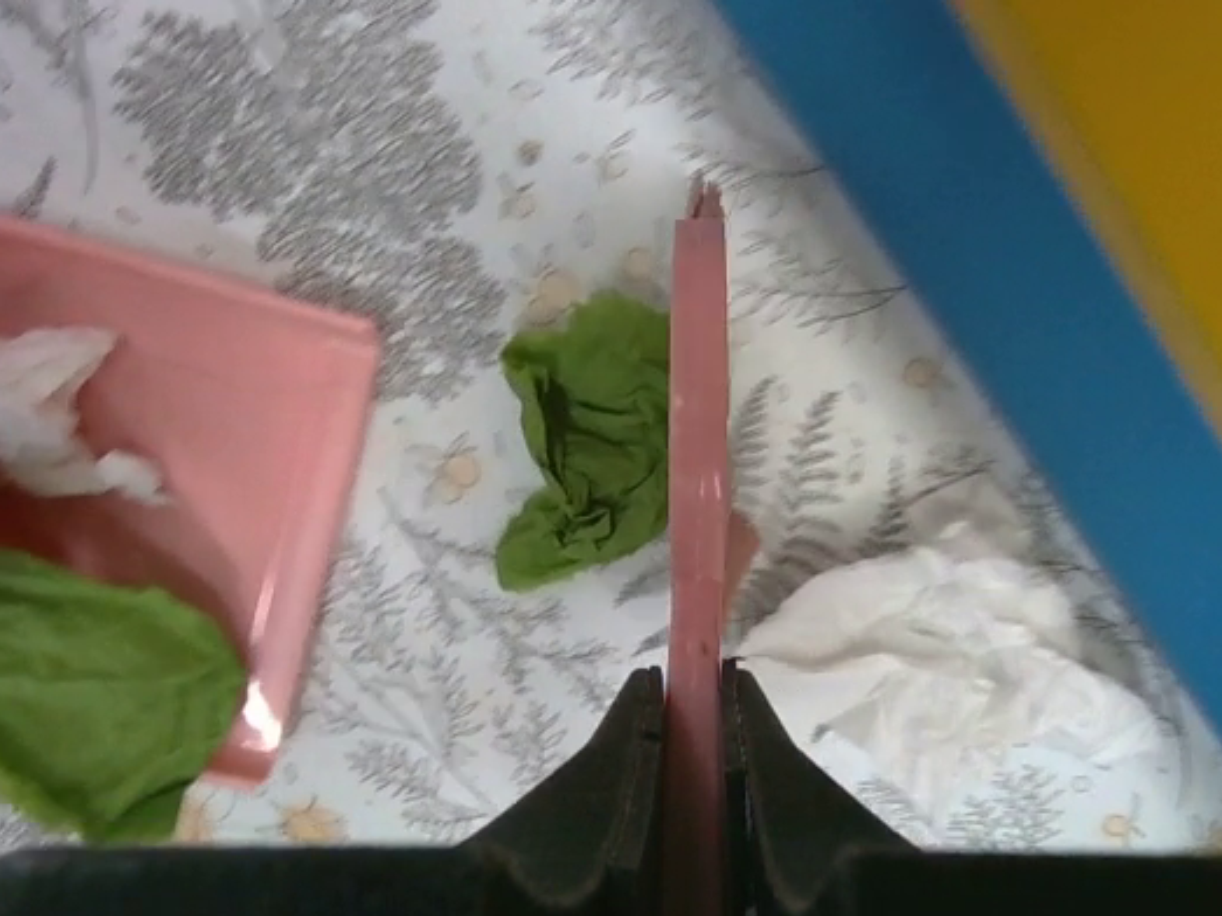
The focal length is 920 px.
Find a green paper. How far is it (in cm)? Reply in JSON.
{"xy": [587, 379], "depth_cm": 25.6}
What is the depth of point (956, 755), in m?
0.283
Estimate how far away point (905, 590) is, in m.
0.267
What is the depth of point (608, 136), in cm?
25.0
